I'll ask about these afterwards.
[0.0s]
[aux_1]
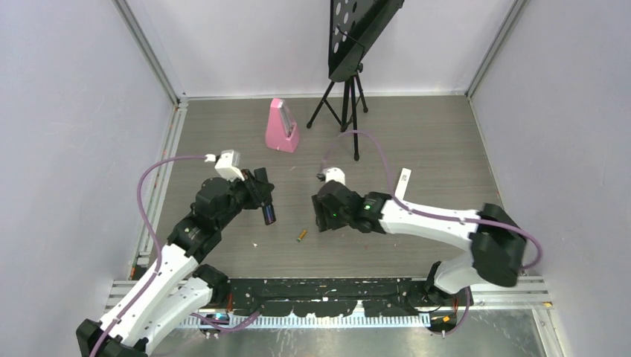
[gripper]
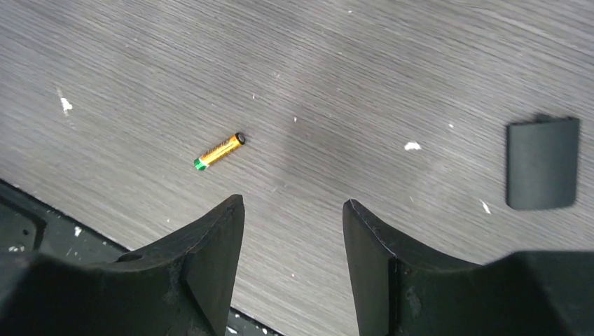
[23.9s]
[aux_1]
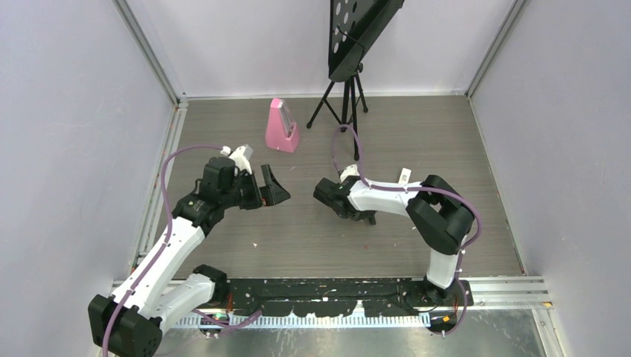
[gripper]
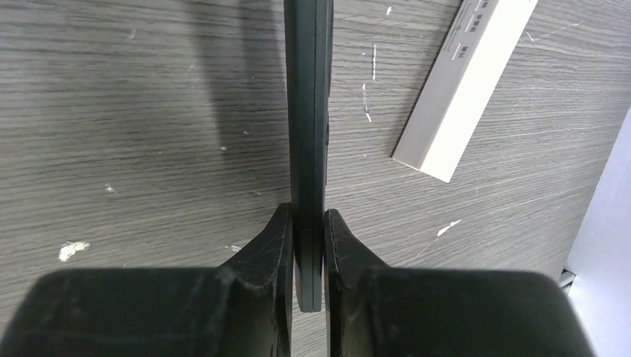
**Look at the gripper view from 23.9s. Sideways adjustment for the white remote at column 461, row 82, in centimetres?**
Right: 7.8 cm.

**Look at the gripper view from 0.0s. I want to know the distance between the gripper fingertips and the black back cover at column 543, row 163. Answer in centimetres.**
~16.2 cm.

